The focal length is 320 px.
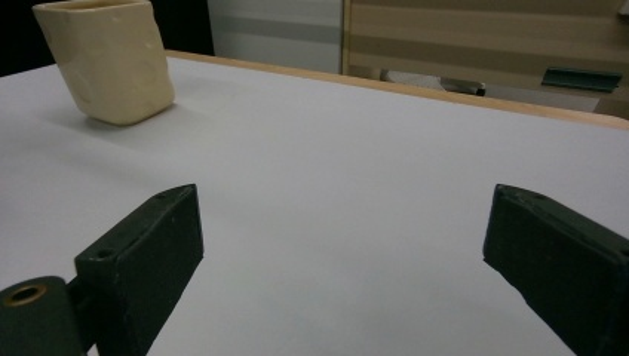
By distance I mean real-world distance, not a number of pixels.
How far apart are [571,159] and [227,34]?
1.72m

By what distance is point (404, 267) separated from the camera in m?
0.18

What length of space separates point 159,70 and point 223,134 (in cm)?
10.4

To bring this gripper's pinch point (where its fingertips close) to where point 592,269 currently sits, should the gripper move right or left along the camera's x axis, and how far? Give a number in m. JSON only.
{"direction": "right", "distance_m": 0.047}

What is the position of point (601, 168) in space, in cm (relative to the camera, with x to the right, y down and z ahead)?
(23.7, -0.8, 26.4)

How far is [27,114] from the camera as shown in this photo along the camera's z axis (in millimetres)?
364

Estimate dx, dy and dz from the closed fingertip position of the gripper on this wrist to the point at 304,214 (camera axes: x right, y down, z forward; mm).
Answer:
(-15, 19, 110)

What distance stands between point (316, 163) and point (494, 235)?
0.19 metres

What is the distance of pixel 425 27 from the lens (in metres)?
1.29

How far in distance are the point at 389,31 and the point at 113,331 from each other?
4.896 ft

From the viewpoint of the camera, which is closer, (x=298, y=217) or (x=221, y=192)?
(x=298, y=217)

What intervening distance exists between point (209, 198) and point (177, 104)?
0.651 feet

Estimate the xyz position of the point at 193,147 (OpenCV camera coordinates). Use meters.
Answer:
(-0.112, -0.028, 0.299)

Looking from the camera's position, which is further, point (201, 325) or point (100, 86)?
point (100, 86)

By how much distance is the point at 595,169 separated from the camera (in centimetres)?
26.1

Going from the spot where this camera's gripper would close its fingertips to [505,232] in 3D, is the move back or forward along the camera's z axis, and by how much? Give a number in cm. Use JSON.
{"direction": "back", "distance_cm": 2.5}

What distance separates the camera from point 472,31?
122.0cm

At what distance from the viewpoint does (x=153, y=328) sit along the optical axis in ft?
0.23

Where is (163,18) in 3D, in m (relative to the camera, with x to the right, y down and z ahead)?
(-0.636, -0.675, 1.359)

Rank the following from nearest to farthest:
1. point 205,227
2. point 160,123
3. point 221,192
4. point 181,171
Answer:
point 205,227
point 221,192
point 181,171
point 160,123

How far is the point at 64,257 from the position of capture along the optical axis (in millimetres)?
191

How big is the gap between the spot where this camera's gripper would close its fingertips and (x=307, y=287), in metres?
0.08

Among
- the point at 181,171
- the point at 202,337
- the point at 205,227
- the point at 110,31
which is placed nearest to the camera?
the point at 202,337

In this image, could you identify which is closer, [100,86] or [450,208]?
[450,208]

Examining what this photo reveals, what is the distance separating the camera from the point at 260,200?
0.769 feet

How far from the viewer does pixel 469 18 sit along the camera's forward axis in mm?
1199

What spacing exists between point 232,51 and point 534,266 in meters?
1.86
